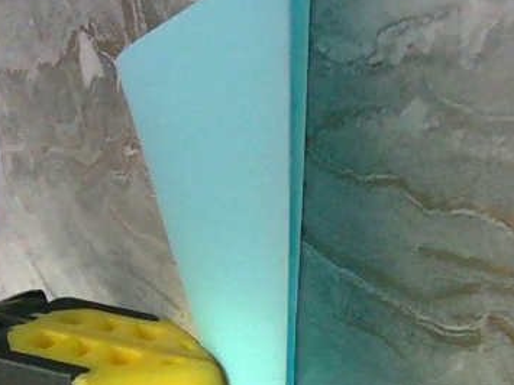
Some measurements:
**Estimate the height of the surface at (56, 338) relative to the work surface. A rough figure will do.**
It's 4 centimeters up.

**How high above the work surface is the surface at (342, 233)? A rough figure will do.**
It's 0 centimeters up.

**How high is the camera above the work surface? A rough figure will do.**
It's 7 centimeters up.

